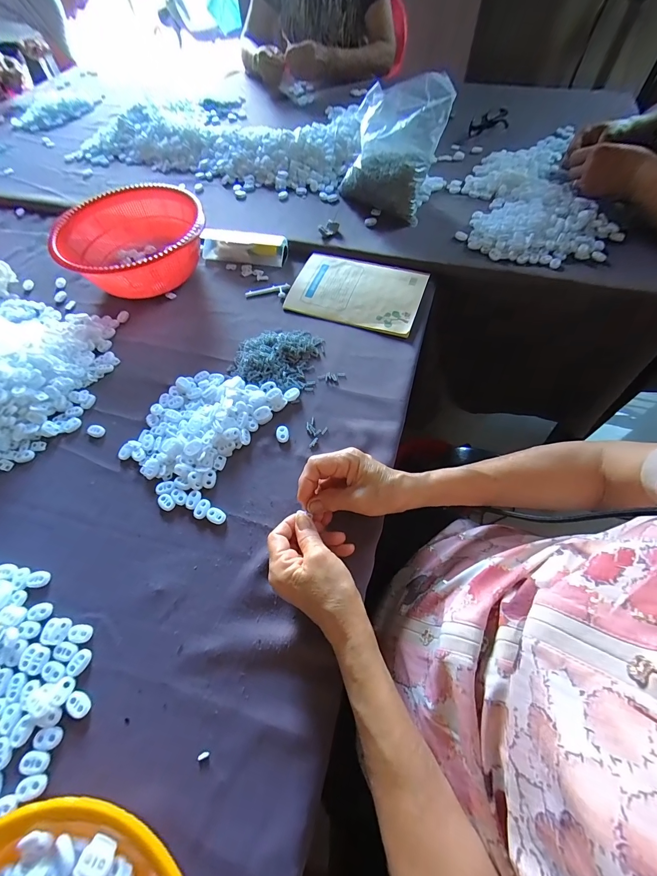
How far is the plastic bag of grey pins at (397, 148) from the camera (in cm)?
59.3
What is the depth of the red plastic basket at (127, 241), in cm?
57.0
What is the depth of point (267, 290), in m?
0.557
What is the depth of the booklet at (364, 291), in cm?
54.8
